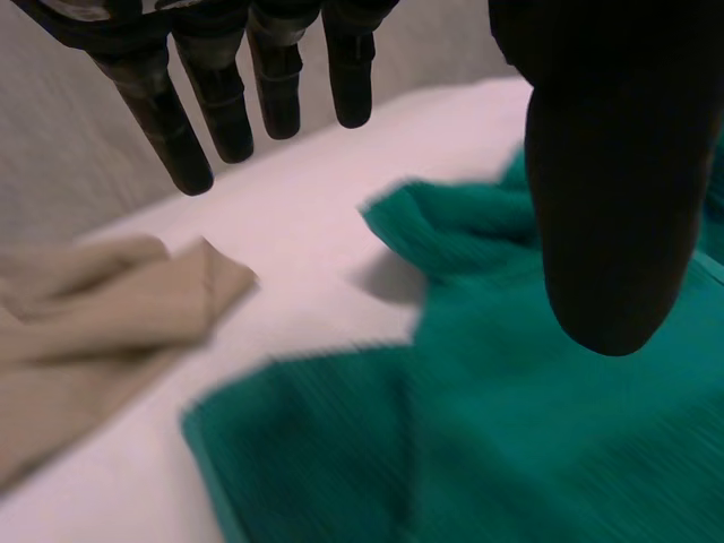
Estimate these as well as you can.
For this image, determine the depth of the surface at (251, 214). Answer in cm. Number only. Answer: 52.8
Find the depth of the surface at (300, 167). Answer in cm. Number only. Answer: 65.7
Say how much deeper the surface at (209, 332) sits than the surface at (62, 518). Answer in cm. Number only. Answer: 10.1
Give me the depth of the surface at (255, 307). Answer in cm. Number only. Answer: 34.2
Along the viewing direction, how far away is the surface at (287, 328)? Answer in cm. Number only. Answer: 30.8
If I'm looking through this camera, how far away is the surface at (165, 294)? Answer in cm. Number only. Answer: 34.5
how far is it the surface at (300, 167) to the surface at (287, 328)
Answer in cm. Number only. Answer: 40.2
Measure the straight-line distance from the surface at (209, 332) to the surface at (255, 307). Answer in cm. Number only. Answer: 4.0
